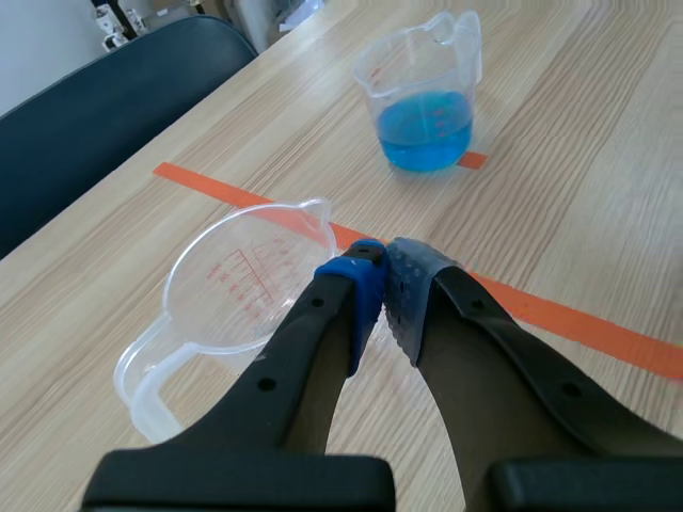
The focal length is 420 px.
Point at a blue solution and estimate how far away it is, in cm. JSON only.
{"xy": [425, 128], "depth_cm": 30.7}
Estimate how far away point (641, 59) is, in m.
0.375
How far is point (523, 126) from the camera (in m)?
0.358
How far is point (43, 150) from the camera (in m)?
0.520
